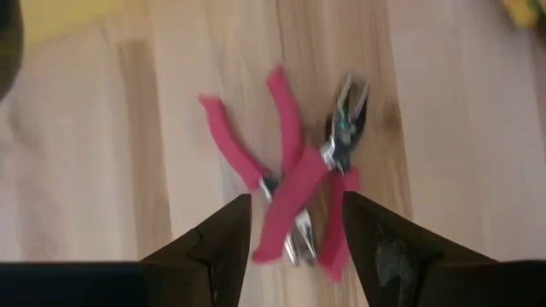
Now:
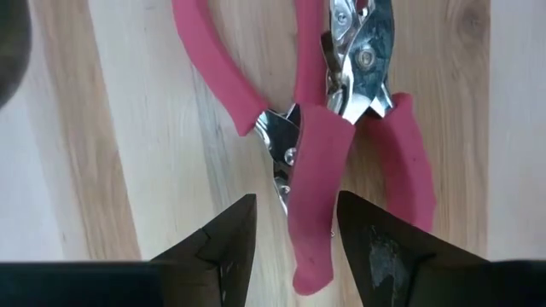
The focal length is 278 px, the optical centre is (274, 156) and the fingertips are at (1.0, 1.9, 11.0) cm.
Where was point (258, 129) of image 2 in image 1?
[260, 186]
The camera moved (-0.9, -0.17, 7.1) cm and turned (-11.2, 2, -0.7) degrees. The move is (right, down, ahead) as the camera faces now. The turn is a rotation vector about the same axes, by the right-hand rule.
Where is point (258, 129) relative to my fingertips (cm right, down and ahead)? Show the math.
Match in image 1: (260, 186)
Lens distortion: small
Without the rotation = (260, 186) rotated by (11.2, -2, 0.7) degrees = (250, 131)
Disparity in x = 250 - 258 = -8 px, too small to triangulate
Depth ≈ 12.1 cm
Right of the camera = (x - centre x) · depth / focal length = (258 - 274) · 12.1 / 278 = -0.7 cm
Down from the camera = (y - centre y) · depth / focal length = (129 - 156) · 12.1 / 278 = -1.2 cm
From the fingertips = (right, down, depth) - fingertips = (-0.7, -1.2, 12.1) - (1.0, 1.9, 11.0) = (-1.7, -3.1, 1.1) cm
Is that point where the fingertips would close? no
